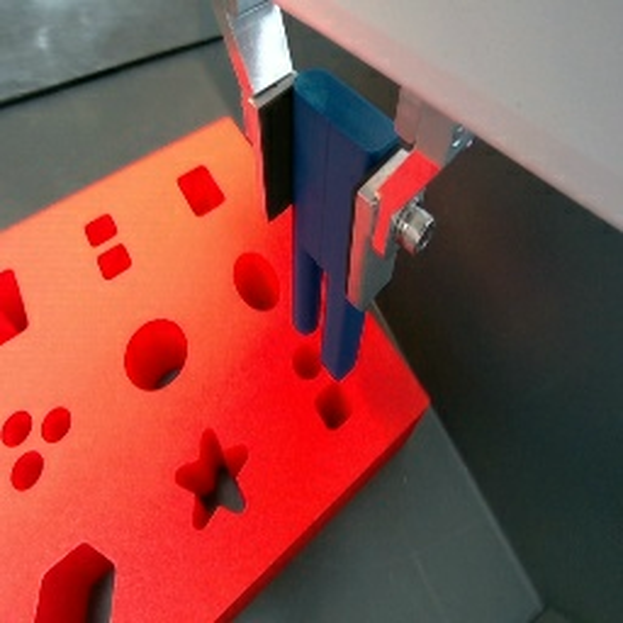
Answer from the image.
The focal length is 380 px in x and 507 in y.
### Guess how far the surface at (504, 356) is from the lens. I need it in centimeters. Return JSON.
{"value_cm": 21.7}

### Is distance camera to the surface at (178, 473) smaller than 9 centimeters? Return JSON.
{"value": false}

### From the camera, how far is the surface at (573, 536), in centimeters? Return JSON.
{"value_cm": 19.8}

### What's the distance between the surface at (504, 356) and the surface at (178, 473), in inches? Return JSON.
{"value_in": 7.3}

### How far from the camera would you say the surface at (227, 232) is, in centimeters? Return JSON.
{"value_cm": 25.9}

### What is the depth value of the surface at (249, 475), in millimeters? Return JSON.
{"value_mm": 195}

